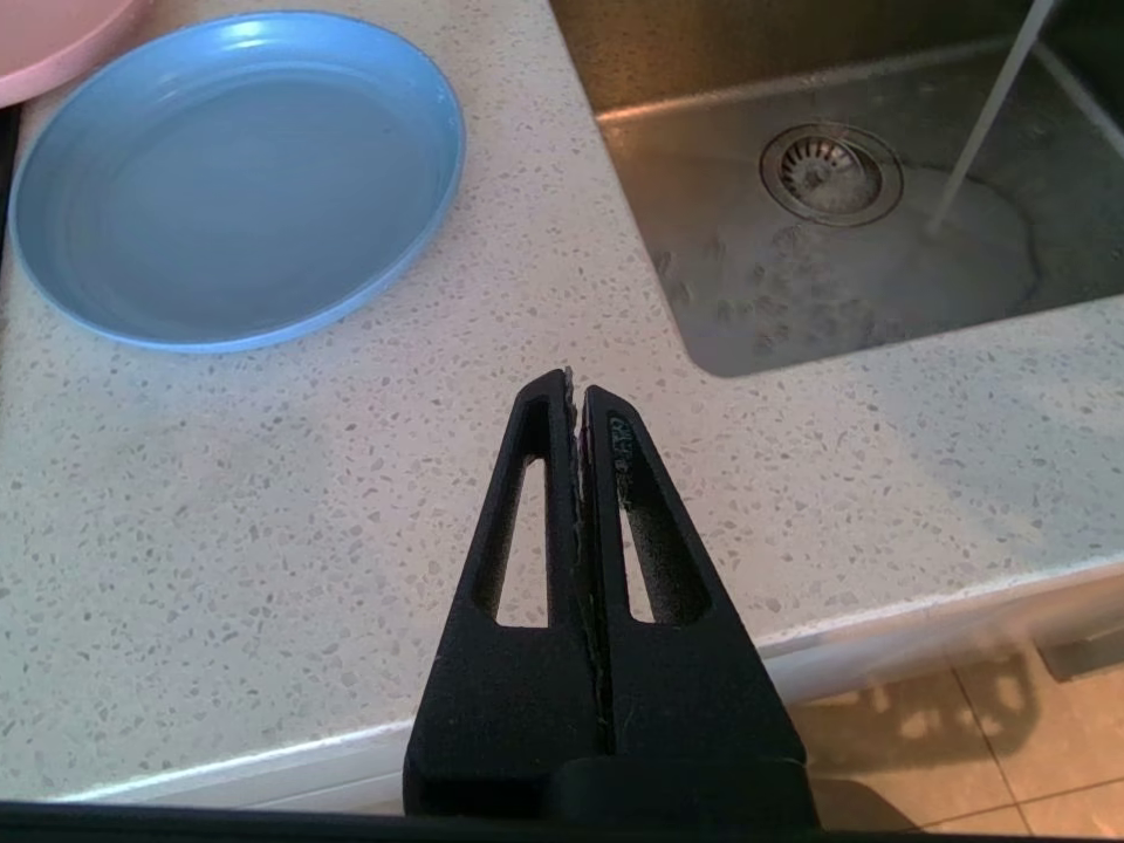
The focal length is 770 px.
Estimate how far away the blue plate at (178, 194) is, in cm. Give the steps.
Actual size ≈ 20.8 cm
Endpoints: (10, 230), (464, 135)
Size in pixels = sqrt((464 - 10)^2 + (230 - 135)^2) = 464 px
Distance from the camera = focal length * actual size / size in pixels = 770 * 20.8 / 464 = 34.5 cm
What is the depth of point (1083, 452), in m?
0.272
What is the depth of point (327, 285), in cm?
33.5
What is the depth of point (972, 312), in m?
0.547
